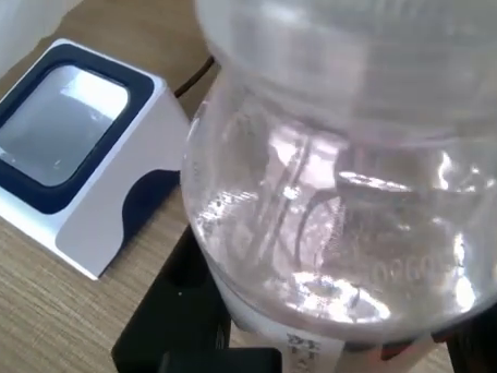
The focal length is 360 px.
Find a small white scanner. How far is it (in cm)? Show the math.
Position in the image: (67, 159)
Edges: (16, 226), (146, 73)
Apparent size = √((146 − 16)² + (226 − 73)²) = 201 px
Physical size ≈ 10.1 cm
Distance = focal length × physical size / apparent size = 360 × 10.1 / 201 = 18.1 cm
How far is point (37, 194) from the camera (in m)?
0.173
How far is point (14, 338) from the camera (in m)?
0.198
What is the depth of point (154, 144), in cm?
19.7
